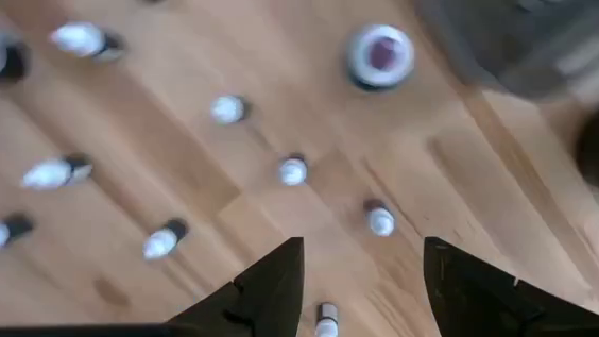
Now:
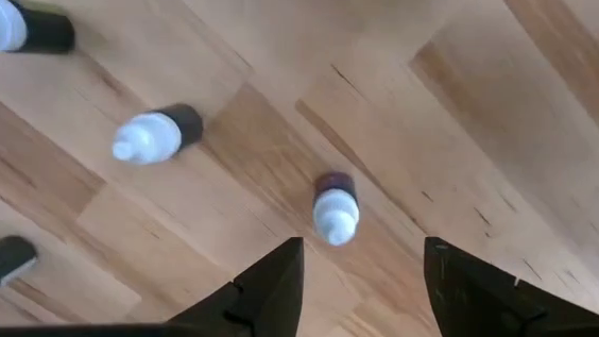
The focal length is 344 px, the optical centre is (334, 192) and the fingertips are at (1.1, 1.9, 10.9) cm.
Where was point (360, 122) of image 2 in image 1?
[393, 173]
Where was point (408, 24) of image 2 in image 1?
[424, 126]
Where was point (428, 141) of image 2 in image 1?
[429, 188]
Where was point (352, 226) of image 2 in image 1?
[391, 226]
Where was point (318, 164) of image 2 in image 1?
[367, 193]
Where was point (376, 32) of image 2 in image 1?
[406, 128]
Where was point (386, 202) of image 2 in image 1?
[402, 219]
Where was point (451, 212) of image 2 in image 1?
[439, 229]
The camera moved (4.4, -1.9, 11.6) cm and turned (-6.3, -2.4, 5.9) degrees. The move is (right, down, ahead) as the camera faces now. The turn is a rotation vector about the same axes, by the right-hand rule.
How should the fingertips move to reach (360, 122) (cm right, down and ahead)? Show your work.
Same point in image 1: (393, 173)
Lens distortion: small
Without the rotation = (393, 173) rotated by (6.3, 2.4, -5.9) degrees = (405, 128)
Disparity in x = 405 - 360 = 45 px
Pixels from centre = 405 - 334 = 71 px
Depth = (focal length · move right - pixels from centre · move ahead) / disparity = (344 · 4.4 - 71 · 11.6) / 45 = (1513.6 - 823.6) / 45 = 690 / 45 = 15.3 cm
Right of the camera = (x - centre x) · depth / focal length = (360 - 334) · 15.3 / 344 = 1.2 cm
Down from the camera = (y - centre y) · depth / focal length = (122 - 192) · 15.3 / 344 = -3.1 cm
From the fingertips = (right, down, depth) - fingertips = (1.2, -3.1, 15.3) - (1.1, 1.9, 10.9) = (0.1, -5.0, 4.4) cm
Between the fingers? no
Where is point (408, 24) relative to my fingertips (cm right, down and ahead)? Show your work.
Same point in image 1: (424, 126)
Lens distortion: small
Without the rotation = (424, 126) rotated by (6.3, 2.4, -5.9) degrees = (433, 75)
Disparity in y = 75 - 24 = 51 px
Pixels from centre = 75 - 192 = -117 px
Depth = (focal length · move down - pixels from centre · move ahead) / disparity = (344 · (-1.9) - (-117) · 11.6) / 51 = (-653.6 - (-1357.2)) / 51 = 703.6 / 51 = 13.8 cm
Right of the camera = (x - centre x) · depth / focal length = (408 - 334) · 13.8 / 344 = 3.0 cm
Down from the camera = (y - centre y) · depth / focal length = (24 - 192) · 13.8 / 344 = -6.7 cm
From the fingertips = (right, down, depth) - fingertips = (3.0, -6.7, 13.8) - (1.1, 1.9, 10.9) = (1.9, -8.6, 2.9) cm
Between the fingers? no
